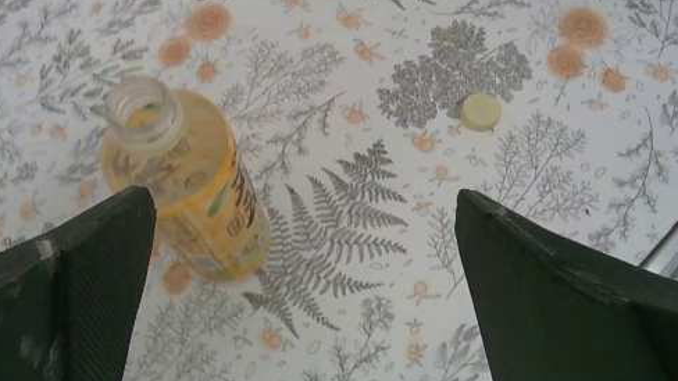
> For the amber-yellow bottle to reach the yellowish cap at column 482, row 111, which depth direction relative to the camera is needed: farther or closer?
farther
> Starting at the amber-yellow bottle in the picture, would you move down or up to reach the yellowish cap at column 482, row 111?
up
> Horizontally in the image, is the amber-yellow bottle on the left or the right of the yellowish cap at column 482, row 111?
left
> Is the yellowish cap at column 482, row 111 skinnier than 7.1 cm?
yep
